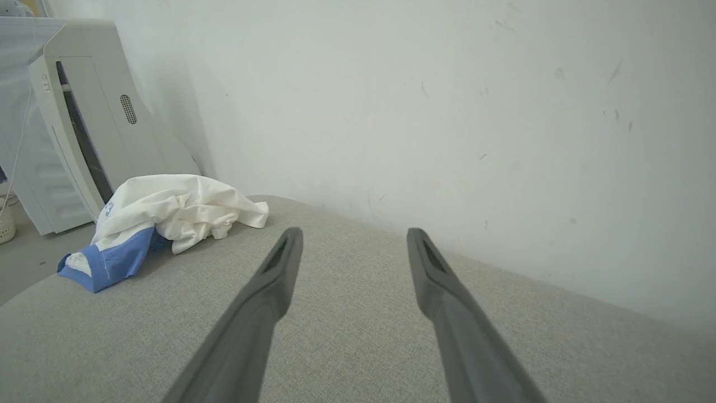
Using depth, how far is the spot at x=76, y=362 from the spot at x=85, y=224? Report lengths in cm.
approximately 165.5 cm

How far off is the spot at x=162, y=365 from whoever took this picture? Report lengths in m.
approximately 0.250 m

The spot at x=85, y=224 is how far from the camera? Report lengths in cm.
approximately 142.8 cm

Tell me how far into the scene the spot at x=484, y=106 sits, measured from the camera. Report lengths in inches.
approximately 17.5 in

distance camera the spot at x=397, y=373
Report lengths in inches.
approximately 9.3 in

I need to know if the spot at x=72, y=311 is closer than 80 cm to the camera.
yes

